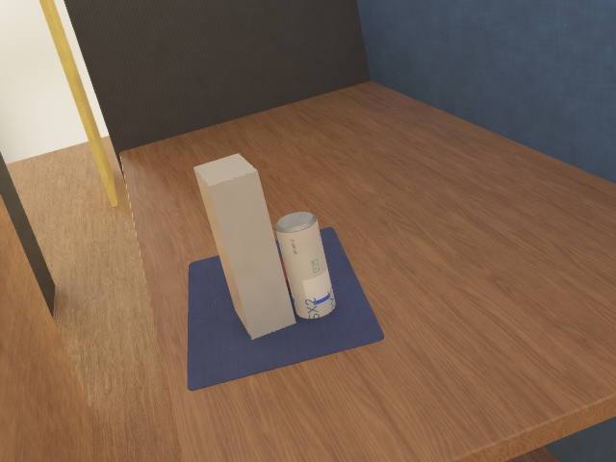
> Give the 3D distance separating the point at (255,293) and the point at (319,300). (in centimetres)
Approx. 8.2 centimeters
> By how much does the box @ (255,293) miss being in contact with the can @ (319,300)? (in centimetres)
Approx. 0.7 centimeters
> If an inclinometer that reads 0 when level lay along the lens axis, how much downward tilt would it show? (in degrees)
Approx. 24°
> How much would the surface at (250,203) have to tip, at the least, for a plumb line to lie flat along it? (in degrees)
Approx. 0°
